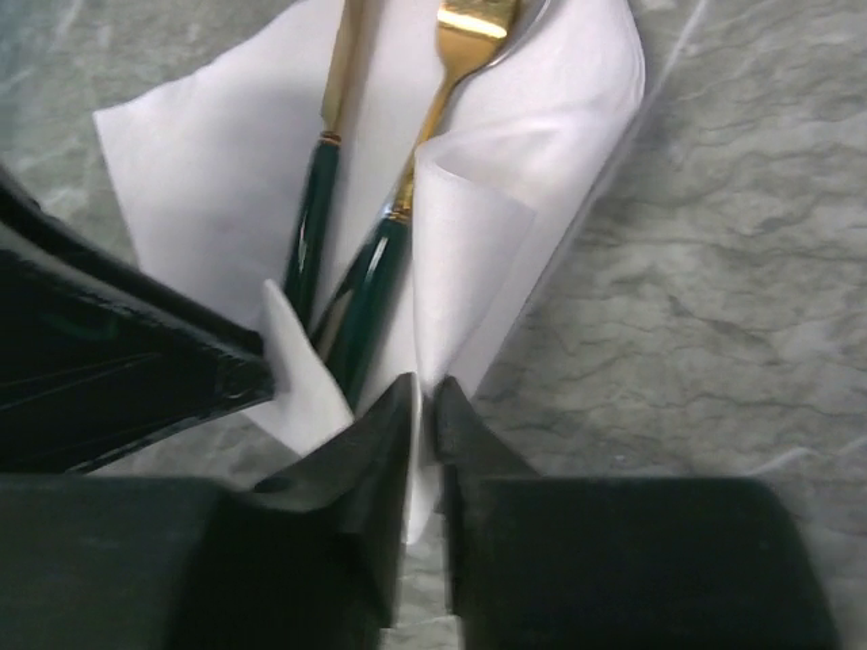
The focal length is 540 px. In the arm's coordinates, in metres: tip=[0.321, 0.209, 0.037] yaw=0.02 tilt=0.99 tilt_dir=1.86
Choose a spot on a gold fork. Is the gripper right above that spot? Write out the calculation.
Gold fork: at (474, 27)
Going straight down, the gripper lands at: (424, 388)
Offset right in the image ≈ 0.009 m
Offset up in the image ≈ 0.114 m
Image right, in the arm's axes = (cos(yaw), sin(yaw)) = (cos(0.02), sin(0.02)) = (1.000, 0.020)
Image up, in the arm's axes = (-sin(yaw), cos(yaw)) = (-0.020, 1.000)
Move = offset right × image right + offset up × image up = 0.009 × (1.000, 0.020) + 0.114 × (-0.020, 1.000) = (0.007, 0.114) m
Goal = tip + move = (0.321, 0.209) + (0.007, 0.114) = (0.328, 0.323) m
Distance to move = √(0.007² + 0.114²) = 0.114 m
Lined up (within 0.02 m)? 0.114 ≥ 0.02, so no
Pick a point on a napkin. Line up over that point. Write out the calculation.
Napkin: at (206, 155)
Going straight down, the gripper lands at: (424, 388)
Offset right in the image ≈ -0.108 m
Offset up in the image ≈ 0.091 m
Image right, in the arm's axes = (cos(yaw), sin(yaw)) = (cos(0.02), sin(0.02)) = (1.000, 0.020)
Image up, in the arm's axes = (-sin(yaw), cos(yaw)) = (-0.020, 1.000)
Move = offset right × image right + offset up × image up = -0.108 × (1.000, 0.020) + 0.091 × (-0.020, 1.000) = (-0.110, 0.089) m
Goal = tip + move = (0.321, 0.209) + (-0.110, 0.089) = (0.211, 0.298) m
Distance to move = √((-0.110)² + 0.089²) = 0.141 m
Already lined up (within 0.02 m)? 0.141 ≥ 0.02, so no
